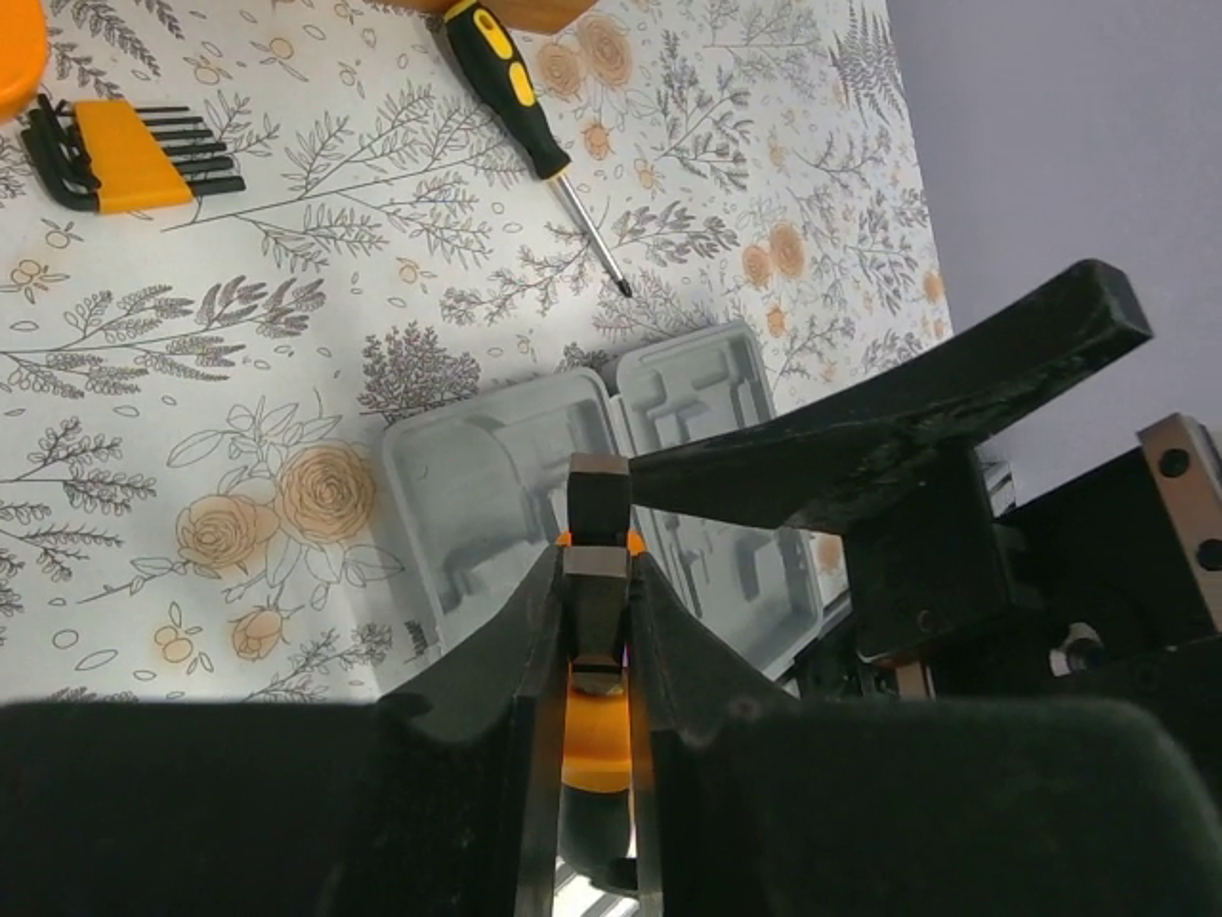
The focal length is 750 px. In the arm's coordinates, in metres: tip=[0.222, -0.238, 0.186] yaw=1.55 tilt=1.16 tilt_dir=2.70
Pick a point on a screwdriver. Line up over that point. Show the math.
Screwdriver: at (485, 52)
Going straight down, the gripper lands at: (281, 555)
Offset right in the image ≈ 0.065 m
Offset up in the image ≈ 0.220 m
Image right, in the arm's axes = (cos(yaw), sin(yaw)) = (cos(1.55), sin(1.55)) = (0.021, 1.000)
Image up, in the arm's axes = (-sin(yaw), cos(yaw)) = (-1.000, 0.021)
Move = offset right * image right + offset up * image up = 0.065 * (0.021, 1.000) + 0.220 * (-1.000, 0.021) = (-0.219, 0.070) m
Target = tip + move = (0.222, -0.238) + (-0.219, 0.070) = (0.003, -0.168) m
Length of the move = sqrt((-0.219)^2 + 0.070^2) = 0.230 m
Lined up before moving (within 0.02 m)? 0.230 >= 0.02, so no
